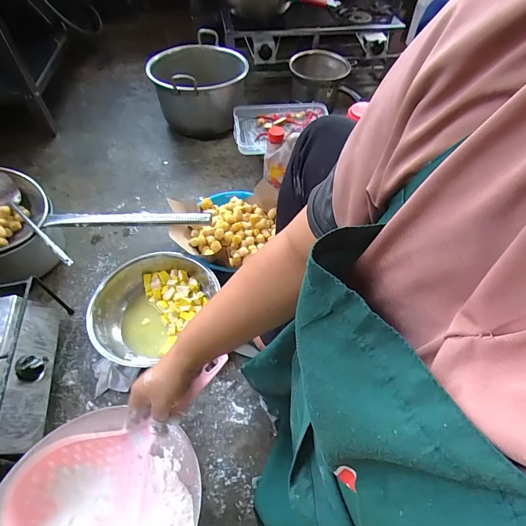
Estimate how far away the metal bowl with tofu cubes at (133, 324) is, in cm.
70.8
